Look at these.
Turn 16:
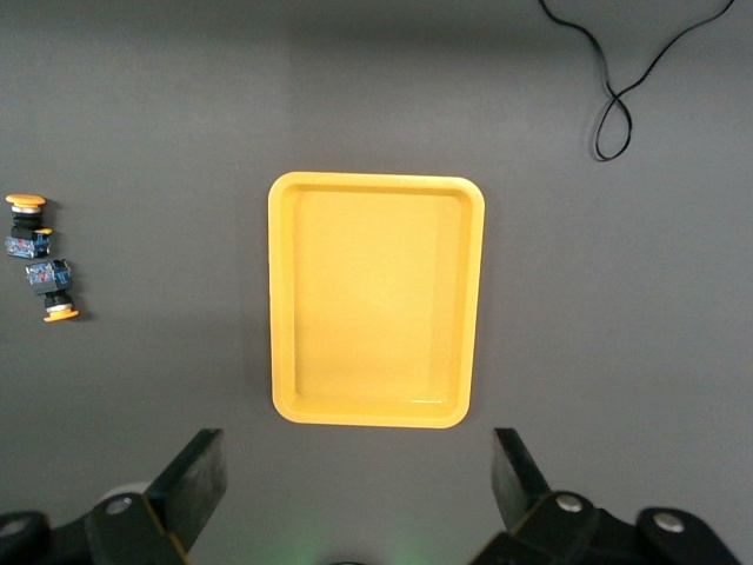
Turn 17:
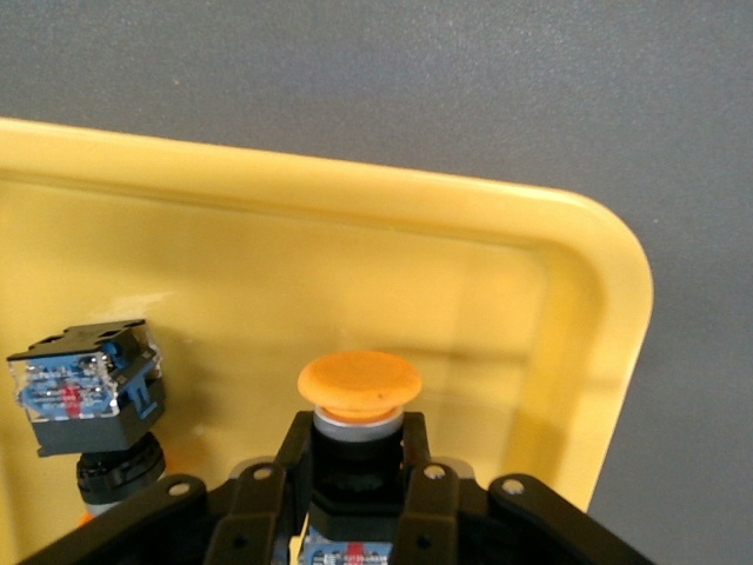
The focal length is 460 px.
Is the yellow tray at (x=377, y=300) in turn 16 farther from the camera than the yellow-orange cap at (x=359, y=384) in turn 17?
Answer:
Yes.
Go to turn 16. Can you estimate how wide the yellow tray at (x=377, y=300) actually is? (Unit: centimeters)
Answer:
~26.5 centimetres.
